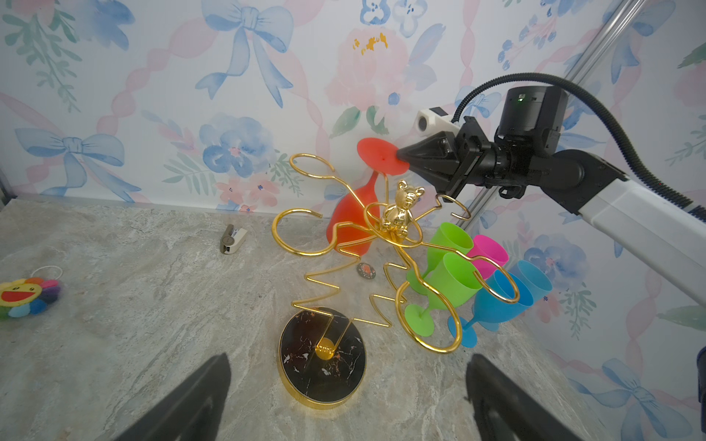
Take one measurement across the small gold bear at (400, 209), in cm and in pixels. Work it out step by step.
Physical size ≈ 4.6 cm
Opposite edges: (391, 232), (410, 186)
Size in pixels = √((410 - 391)² + (232 - 186)²) = 50 px
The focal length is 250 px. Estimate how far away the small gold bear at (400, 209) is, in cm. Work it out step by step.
Depth = focal length × physical size / size in pixels = 250 × 4.6 / 50 = 23.0 cm
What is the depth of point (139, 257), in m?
0.45
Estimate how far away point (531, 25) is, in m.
0.57
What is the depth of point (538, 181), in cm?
31.8
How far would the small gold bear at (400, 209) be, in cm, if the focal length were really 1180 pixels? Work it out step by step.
Depth = focal length × physical size / size in pixels = 1180 × 4.6 / 50 = 108.6 cm
